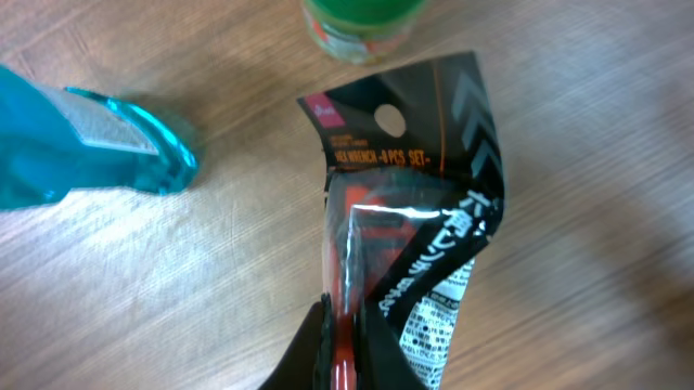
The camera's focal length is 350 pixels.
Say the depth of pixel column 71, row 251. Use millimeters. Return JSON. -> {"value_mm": 223}
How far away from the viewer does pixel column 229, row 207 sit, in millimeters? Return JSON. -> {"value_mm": 223}
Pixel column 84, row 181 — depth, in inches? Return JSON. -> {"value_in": 5.4}
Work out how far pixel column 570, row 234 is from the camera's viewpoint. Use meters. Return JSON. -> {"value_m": 0.227}
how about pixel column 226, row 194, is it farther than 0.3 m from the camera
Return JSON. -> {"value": false}
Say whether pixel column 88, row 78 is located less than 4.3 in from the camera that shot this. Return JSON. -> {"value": false}
